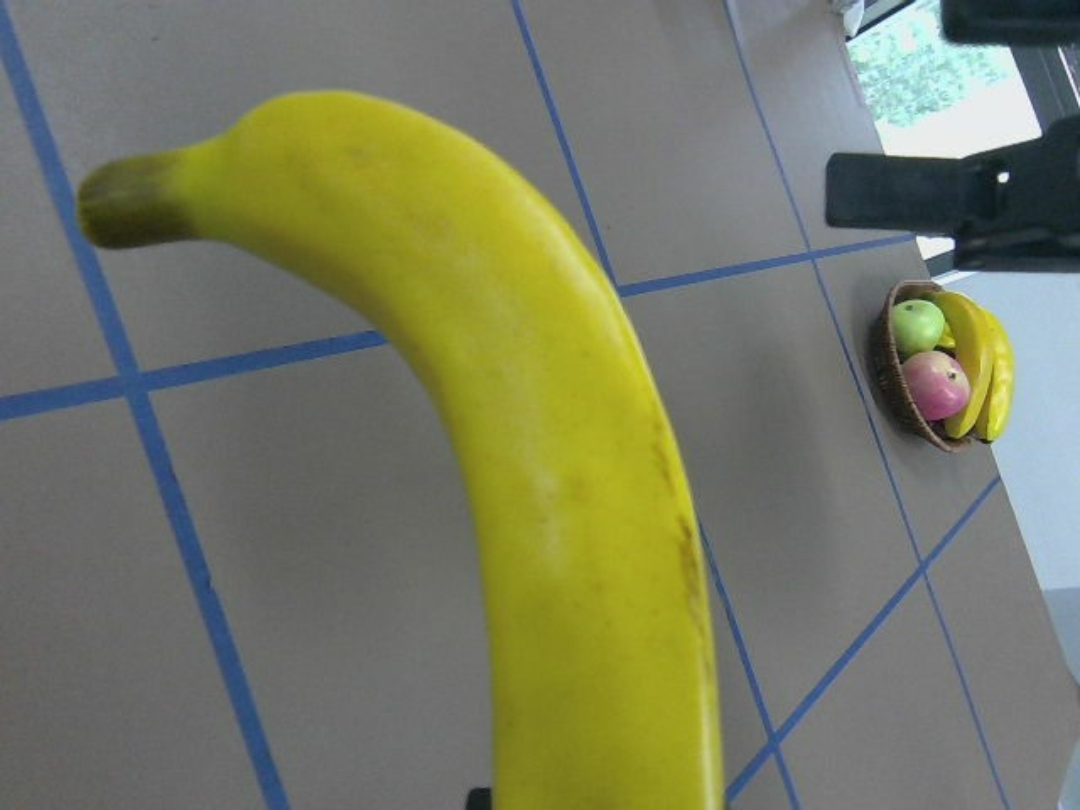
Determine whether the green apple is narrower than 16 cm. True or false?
true
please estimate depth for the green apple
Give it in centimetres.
97.3 cm
